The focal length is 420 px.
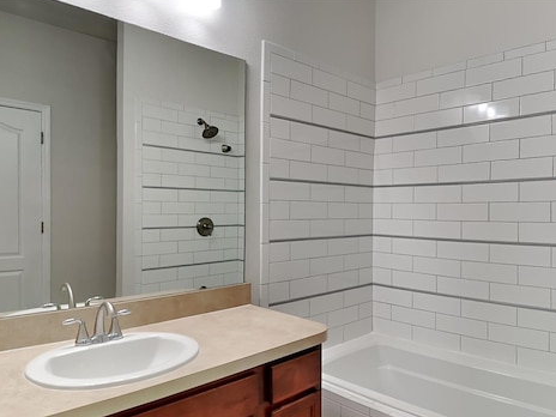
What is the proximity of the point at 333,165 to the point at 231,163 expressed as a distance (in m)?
0.71

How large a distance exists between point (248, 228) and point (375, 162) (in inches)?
43.5

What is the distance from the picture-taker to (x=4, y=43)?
4.72ft

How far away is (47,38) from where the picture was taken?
153cm

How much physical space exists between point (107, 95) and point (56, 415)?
1.16 meters

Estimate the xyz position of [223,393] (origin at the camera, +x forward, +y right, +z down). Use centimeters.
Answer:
(125, -16, 54)

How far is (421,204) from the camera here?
253cm

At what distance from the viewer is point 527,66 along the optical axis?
2.12 metres

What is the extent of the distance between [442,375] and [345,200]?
3.75 feet

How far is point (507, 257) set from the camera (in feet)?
7.17

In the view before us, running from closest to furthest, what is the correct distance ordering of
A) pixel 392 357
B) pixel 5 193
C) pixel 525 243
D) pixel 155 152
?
pixel 5 193
pixel 155 152
pixel 525 243
pixel 392 357

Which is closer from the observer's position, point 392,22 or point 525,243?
point 525,243

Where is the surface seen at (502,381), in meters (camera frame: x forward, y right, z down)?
(2.11, 1.16, 0.89)

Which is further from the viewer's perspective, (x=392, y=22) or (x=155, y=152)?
(x=392, y=22)

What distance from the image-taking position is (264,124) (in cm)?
212

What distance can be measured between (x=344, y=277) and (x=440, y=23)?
162 centimetres

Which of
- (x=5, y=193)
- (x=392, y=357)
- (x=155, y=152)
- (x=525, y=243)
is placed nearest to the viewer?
(x=5, y=193)

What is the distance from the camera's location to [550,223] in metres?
2.03

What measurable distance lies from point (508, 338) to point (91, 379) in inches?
78.9

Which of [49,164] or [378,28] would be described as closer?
[49,164]

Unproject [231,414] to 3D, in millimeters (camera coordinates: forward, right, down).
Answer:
(1269, -136, 613)

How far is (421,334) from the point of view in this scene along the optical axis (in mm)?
2531

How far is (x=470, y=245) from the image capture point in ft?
7.64
